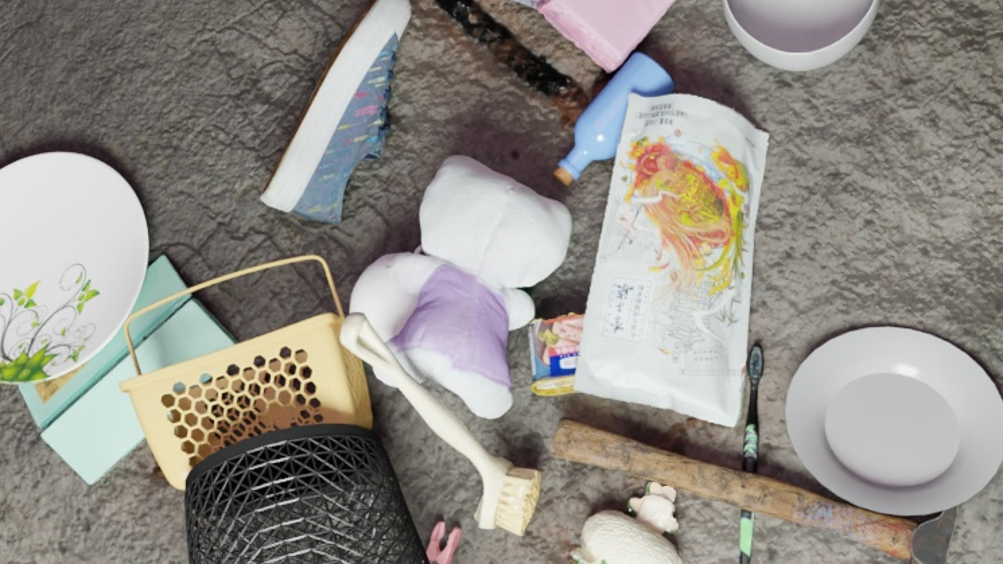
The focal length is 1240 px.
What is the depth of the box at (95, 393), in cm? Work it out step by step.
Edge pixels: (47, 445), (200, 301)
Actual span ≈ 19.3 cm
Span in pixels = √((200 - 47)² + (445 - 301)²) = 210 px
Depth = focal length × actual span / span in pixels = 1240 × 19.3 / 210 = 114.0 cm
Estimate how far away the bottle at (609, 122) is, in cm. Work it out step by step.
Edge pixels: (659, 64), (556, 177)
Actual span ≈ 13.5 cm
Span in pixels = √((659 - 556)² + (177 - 64)²) = 153 px
Depth = focal length × actual span / span in pixels = 1240 × 13.5 / 153 = 109.4 cm
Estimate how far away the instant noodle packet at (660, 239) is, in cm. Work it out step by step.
Edge pixels: (700, 96), (651, 407)
Actual span ≈ 26.4 cm
Span in pixels = √((700 - 651)² + (407 - 96)²) = 315 px
Depth = focal length × actual span / span in pixels = 1240 × 26.4 / 315 = 103.9 cm
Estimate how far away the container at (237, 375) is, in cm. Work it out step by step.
Edge pixels: (121, 391), (344, 317)
Actual span ≈ 20.1 cm
Span in pixels = √((344 - 121)² + (391 - 317)²) = 235 px
Depth = focal length × actual span / span in pixels = 1240 × 20.1 / 235 = 106.1 cm
